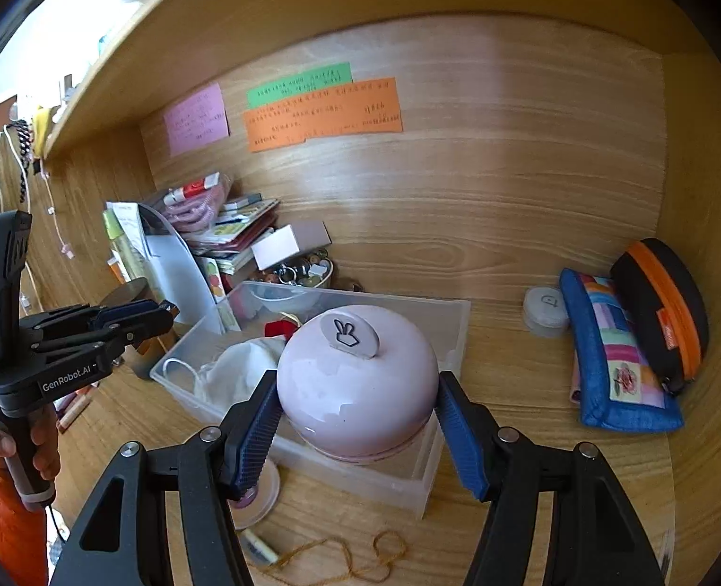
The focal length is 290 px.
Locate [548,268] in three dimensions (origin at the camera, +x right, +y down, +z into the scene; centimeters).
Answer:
(22.2, -3.1, 29.5)

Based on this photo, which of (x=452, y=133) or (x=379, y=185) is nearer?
(x=452, y=133)

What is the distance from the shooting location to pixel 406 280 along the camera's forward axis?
0.373 meters

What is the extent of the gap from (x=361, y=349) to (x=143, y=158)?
56.5cm

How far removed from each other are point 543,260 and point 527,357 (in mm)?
116

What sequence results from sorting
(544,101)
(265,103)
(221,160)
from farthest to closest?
(221,160), (265,103), (544,101)

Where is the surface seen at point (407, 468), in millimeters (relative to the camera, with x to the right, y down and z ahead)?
(36, 135, 194)

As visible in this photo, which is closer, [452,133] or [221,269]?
[452,133]

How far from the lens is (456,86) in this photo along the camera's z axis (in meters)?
0.226

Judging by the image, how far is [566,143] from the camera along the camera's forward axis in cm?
21.5

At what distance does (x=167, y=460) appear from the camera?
0.059m

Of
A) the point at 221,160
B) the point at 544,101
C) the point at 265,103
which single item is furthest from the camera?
the point at 221,160

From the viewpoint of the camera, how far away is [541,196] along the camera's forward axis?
0.256m

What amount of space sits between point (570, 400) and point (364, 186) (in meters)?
0.316

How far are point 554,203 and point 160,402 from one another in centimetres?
50.1

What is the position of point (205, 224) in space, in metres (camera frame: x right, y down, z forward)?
(-0.190, -0.086, 0.319)

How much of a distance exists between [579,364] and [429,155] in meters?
0.251

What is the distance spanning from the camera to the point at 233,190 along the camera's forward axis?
0.388 meters

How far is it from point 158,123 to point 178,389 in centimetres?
44.2

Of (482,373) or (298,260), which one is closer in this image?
(482,373)

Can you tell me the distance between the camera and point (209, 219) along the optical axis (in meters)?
0.317

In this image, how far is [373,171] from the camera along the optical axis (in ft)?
1.020

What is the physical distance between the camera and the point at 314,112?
28.7cm
